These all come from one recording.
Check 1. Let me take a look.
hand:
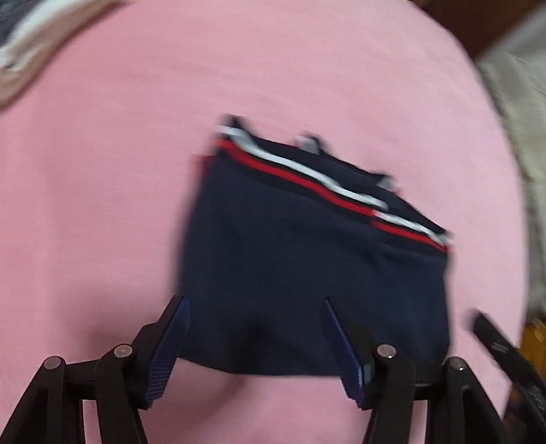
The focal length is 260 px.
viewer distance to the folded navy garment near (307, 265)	9.4 inches
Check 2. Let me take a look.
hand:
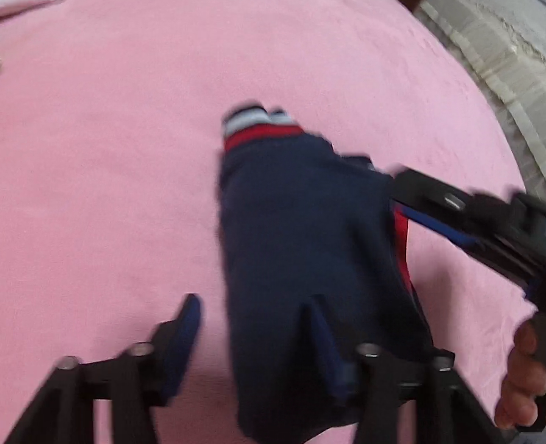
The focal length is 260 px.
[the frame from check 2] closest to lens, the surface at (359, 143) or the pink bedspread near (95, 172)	the pink bedspread near (95, 172)
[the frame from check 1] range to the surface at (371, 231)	10.7 inches
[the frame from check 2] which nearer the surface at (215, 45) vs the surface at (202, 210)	the surface at (202, 210)
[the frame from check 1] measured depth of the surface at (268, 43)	12.7 inches
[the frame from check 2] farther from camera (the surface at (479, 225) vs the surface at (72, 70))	the surface at (72, 70)
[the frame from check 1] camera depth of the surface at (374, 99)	14.5 inches
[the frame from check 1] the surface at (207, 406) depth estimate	6.9 inches
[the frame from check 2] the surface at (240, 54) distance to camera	10.1 inches
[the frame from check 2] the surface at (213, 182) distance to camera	7.3 inches
